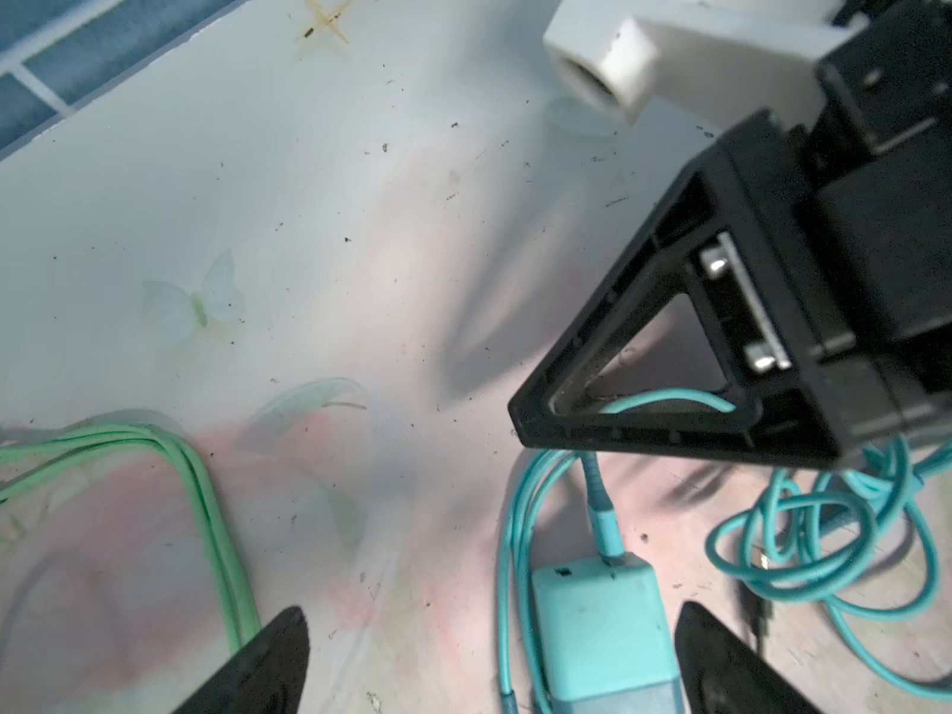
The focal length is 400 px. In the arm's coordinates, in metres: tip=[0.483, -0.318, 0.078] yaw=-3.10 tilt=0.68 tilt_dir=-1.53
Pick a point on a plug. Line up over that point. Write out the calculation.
Plug: pixel (601, 623)
Spot straight below the gripper: (483, 568)
Offset right in the picture ≈ 0.040 m
Offset up in the picture ≈ -0.014 m
Picture right, in the arm's axes = (cos(yaw), sin(yaw)) = (cos(-3.10), sin(-3.10)) = (-0.999, -0.042)
Picture up, in the arm's axes = (-sin(yaw), cos(yaw)) = (0.042, -0.999)
Move = offset right × picture right + offset up × picture up = 0.040 × (-0.999, -0.042) + (-0.014) × (0.042, -0.999) = (-0.041, 0.012) m
Goal = tip + move = (0.483, -0.318) + (-0.041, 0.012) = (0.442, -0.306) m
Length of the move = √((-0.041)² + 0.012²) = 0.043 m
Lined up already (within 0.02 m)? 0.043 ≥ 0.02, so no
